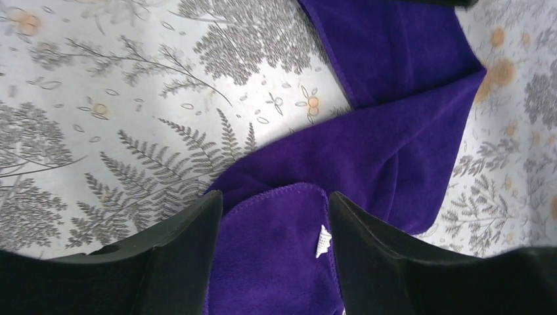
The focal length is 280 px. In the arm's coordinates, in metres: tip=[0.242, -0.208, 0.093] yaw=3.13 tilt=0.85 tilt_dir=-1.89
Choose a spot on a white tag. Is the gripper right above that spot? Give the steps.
White tag: pixel (322, 241)
Spot straight below the gripper: (244, 178)
Gap right in the image ~ 0.066 m
Gap up in the image ~ -0.057 m
Image right, in the arm's axes = (cos(yaw), sin(yaw)) = (cos(3.13), sin(3.13)) = (-1.000, 0.012)
Image up, in the arm's axes = (-sin(yaw), cos(yaw)) = (-0.012, -1.000)
Move = gap right * image right + gap up * image up = 0.066 * (-1.000, 0.012) + (-0.057) * (-0.012, -1.000) = (-0.065, 0.058) m
Target = tip + move = (0.242, -0.208) + (-0.065, 0.058) = (0.177, -0.150) m
Length of the move = sqrt((-0.065)**2 + 0.058**2) = 0.087 m
Lined up (within 0.02 m)? 0.087 >= 0.02, so no
